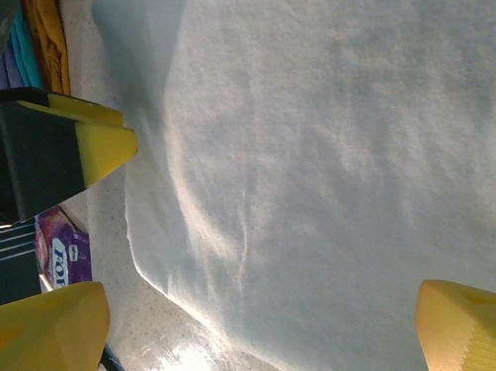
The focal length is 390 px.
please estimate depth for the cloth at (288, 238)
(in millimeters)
157
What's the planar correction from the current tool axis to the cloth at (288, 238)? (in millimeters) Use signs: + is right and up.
[+12, -26]
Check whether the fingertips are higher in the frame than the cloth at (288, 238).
no
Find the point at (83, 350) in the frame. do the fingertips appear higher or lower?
higher
